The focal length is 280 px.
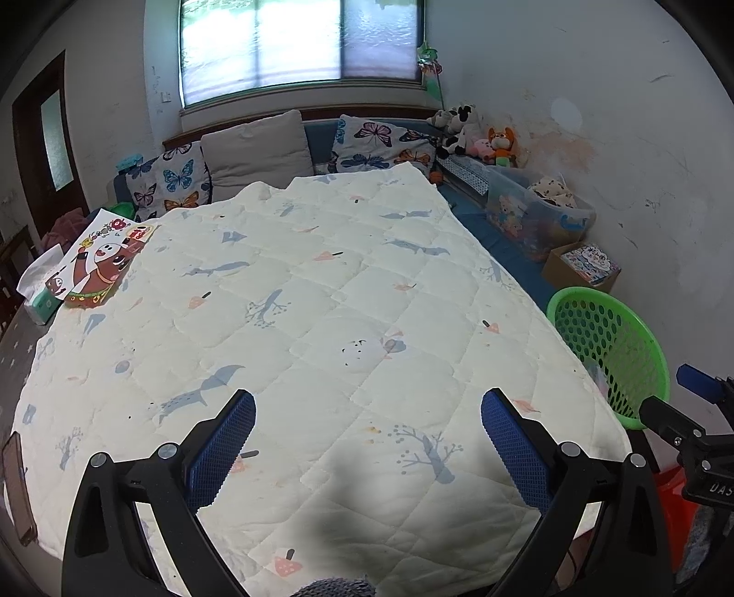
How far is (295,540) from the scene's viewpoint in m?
0.138

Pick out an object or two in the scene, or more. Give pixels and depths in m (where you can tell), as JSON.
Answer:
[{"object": "phone", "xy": [19, 492]}, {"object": "picture book", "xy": [106, 262]}, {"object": "tissue pack", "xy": [41, 297]}, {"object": "quilt", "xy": [321, 299], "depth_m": 0.307}]

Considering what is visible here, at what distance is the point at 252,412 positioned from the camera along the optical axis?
10.4 centimetres

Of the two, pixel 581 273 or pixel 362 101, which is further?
pixel 362 101

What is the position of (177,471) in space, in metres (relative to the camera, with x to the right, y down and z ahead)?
(-0.052, 0.044, 0.056)

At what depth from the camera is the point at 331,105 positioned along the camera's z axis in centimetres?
172.9

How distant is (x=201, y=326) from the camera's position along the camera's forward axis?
0.276 m

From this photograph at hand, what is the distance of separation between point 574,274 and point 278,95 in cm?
225.8

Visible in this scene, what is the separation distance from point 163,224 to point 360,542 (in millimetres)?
649

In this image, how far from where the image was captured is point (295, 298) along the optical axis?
30.7 cm

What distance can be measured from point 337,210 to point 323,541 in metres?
0.470

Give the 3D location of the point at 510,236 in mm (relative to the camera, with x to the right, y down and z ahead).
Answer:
(576, -302, 994)

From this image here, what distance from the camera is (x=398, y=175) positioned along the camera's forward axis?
0.579 m

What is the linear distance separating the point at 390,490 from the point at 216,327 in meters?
0.234

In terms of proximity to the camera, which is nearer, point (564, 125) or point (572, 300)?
point (572, 300)

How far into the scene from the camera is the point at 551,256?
78.2 cm

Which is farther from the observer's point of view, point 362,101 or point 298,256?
point 362,101

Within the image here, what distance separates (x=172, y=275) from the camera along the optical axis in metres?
0.348
